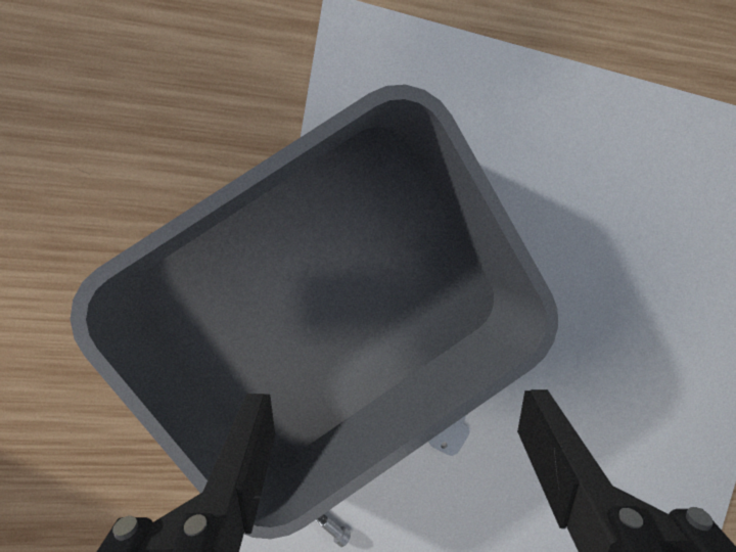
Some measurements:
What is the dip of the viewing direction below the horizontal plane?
79°.
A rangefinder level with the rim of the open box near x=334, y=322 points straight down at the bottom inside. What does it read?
53 millimeters.
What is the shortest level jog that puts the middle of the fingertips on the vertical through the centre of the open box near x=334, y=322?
27 millimeters.
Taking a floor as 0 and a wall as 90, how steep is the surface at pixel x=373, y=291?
0°.
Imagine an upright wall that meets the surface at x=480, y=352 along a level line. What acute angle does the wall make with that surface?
0°.
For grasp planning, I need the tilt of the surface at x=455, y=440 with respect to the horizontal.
0°.
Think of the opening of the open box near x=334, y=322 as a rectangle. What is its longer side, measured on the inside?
156 millimeters.
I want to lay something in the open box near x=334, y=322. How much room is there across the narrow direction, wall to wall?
123 millimeters.
